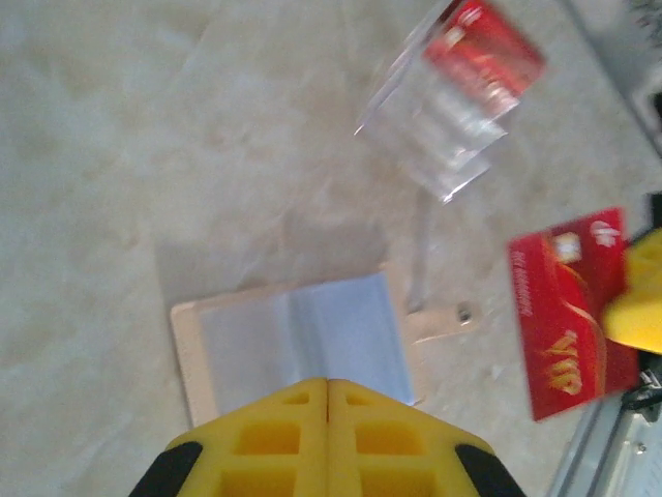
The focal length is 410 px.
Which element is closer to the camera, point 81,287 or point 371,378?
point 81,287

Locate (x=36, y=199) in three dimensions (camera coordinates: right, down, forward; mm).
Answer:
(-152, -28, 213)

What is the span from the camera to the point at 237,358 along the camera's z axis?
0.242 meters

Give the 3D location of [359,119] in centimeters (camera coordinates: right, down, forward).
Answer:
(2.8, -10.7, 32.9)

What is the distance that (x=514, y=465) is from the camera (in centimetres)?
32.2

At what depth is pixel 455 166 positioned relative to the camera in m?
0.370

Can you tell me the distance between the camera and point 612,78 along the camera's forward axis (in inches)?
22.26

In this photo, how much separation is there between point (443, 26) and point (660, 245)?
227 millimetres

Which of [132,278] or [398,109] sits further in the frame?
[398,109]

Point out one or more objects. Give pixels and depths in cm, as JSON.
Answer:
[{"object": "wallet", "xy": [300, 342], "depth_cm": 26.2}, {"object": "held card", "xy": [569, 311], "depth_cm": 17.0}]

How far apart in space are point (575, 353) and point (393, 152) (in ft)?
0.700

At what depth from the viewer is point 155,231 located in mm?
237

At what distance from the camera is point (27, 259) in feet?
0.673

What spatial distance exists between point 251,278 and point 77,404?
113mm

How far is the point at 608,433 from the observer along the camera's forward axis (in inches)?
15.06

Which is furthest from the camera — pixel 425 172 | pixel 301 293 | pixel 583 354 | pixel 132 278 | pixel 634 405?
pixel 634 405

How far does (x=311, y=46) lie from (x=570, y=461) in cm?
41.3

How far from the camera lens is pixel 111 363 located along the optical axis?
8.33 inches
